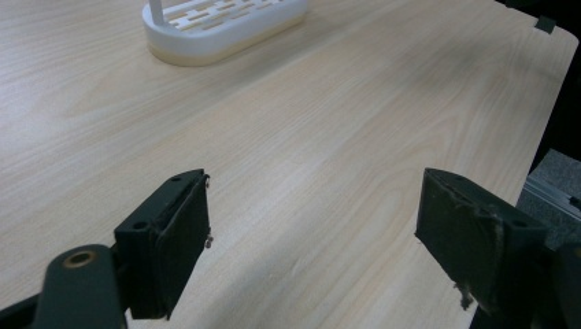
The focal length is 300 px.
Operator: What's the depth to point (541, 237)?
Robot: 6.0 centimetres
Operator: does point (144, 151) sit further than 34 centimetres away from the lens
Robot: No
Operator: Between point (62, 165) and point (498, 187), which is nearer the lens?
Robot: Point (62, 165)
